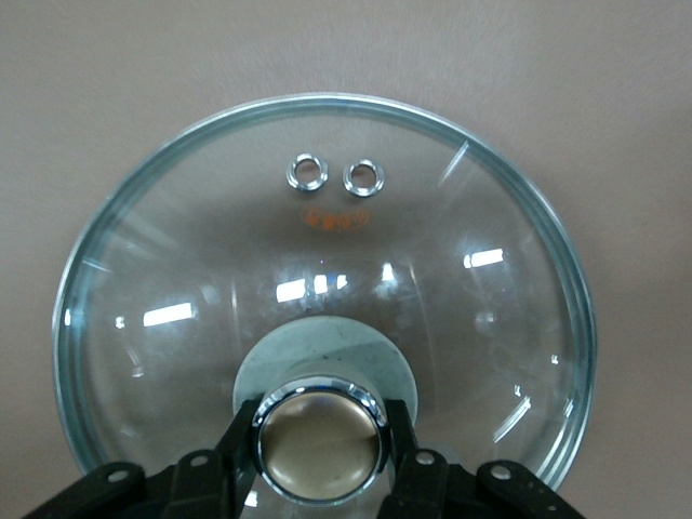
Tell me if the spot at (582, 125) is farther away than the spot at (344, 476).
yes

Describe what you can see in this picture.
A clear, round glass lid with a shiny knob is seen from above against a plain beige surface, with black gripper fingers on either side of the knob.

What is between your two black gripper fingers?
A round knob with a shiny metal rim is between your gripper fingers.

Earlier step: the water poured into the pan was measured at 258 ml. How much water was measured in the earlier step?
The water measured in the earlier step was 258 ml.

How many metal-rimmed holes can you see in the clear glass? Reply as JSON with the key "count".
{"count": 2}

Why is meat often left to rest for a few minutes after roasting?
Resting helps the meat keep more of its juices when it is cut.

